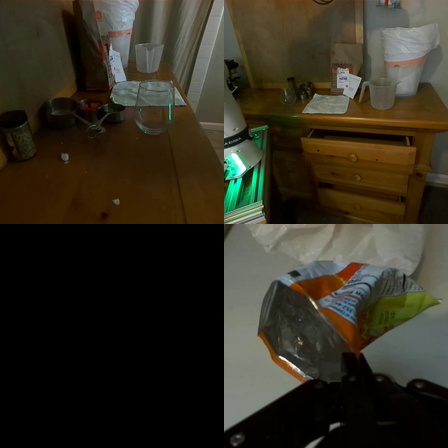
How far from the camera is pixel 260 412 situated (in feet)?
0.31

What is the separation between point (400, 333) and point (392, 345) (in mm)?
24

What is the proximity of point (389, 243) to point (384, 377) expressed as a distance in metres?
0.24

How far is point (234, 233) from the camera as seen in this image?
69.3cm

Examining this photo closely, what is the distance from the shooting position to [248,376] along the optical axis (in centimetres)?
47.5

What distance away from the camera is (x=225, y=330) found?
0.55 meters

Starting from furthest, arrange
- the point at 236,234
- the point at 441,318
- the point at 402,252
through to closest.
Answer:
1. the point at 236,234
2. the point at 441,318
3. the point at 402,252

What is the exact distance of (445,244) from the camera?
45.6 centimetres

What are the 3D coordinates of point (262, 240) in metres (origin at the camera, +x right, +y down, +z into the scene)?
(-0.106, -0.138, 0.338)

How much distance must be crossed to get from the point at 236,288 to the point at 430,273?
0.44 metres

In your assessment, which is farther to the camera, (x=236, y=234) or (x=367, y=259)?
(x=236, y=234)

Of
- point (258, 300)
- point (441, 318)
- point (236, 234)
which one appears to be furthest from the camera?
point (236, 234)

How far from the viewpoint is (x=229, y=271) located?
62.8 centimetres

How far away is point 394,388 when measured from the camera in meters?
0.12

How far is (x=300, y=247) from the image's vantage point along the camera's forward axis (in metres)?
0.38

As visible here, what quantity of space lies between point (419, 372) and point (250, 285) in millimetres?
426

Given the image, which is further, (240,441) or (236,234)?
(236,234)

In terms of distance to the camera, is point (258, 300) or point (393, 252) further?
point (258, 300)

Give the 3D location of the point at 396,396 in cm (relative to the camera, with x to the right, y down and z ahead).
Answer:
(2.6, 2.6, 10.7)

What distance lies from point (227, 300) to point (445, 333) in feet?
1.60

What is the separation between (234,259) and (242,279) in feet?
0.29

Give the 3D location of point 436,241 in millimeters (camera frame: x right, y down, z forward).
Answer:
(182, -175, 467)

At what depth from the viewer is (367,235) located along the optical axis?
0.37 metres
